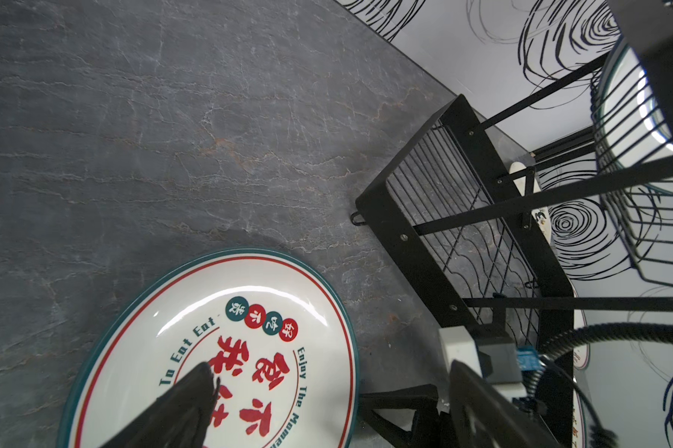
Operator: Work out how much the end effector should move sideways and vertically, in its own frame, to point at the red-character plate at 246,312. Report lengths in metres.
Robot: left 0.072, down 0.069
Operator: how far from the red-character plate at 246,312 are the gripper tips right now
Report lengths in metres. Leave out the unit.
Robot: 0.144
